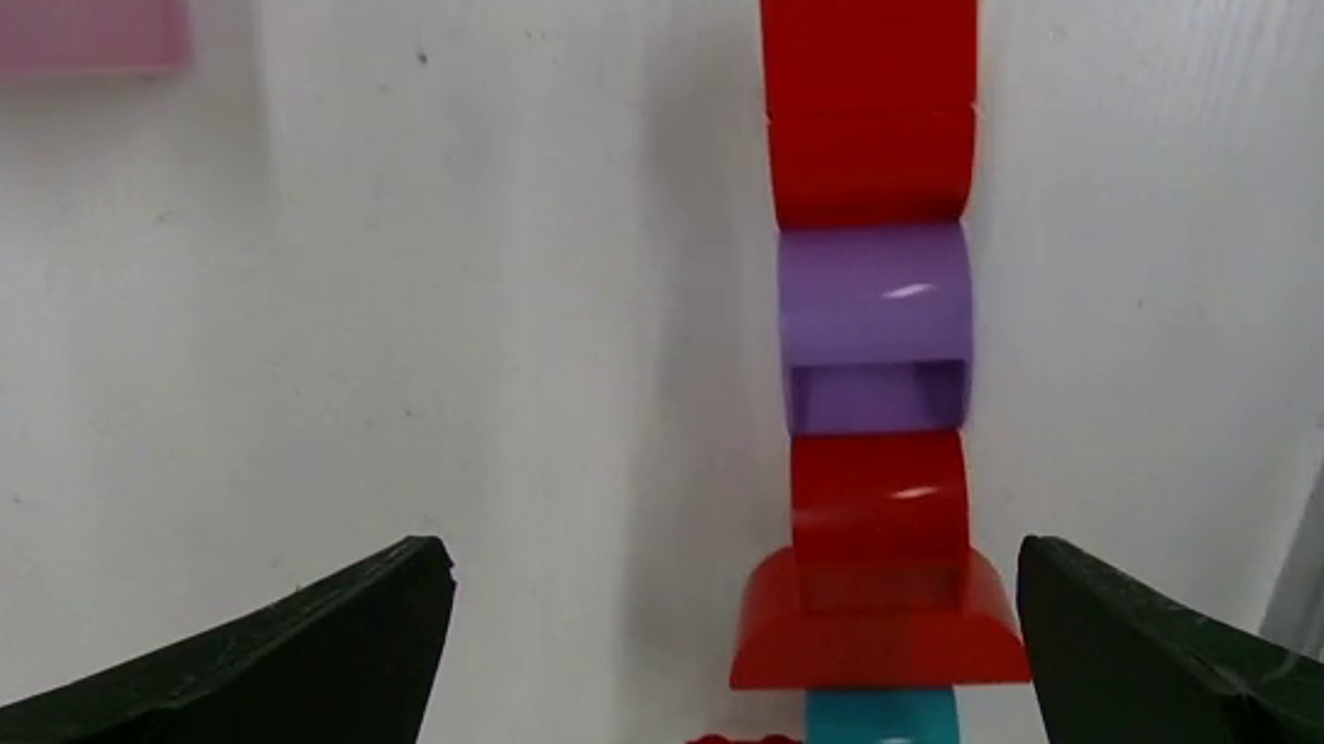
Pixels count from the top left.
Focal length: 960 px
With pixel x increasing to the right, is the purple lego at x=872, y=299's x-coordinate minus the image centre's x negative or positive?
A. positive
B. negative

A

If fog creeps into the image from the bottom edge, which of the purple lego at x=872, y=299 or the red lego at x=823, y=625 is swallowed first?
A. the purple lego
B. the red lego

B

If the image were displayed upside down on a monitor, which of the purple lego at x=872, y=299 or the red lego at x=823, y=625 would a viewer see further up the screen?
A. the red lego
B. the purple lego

A

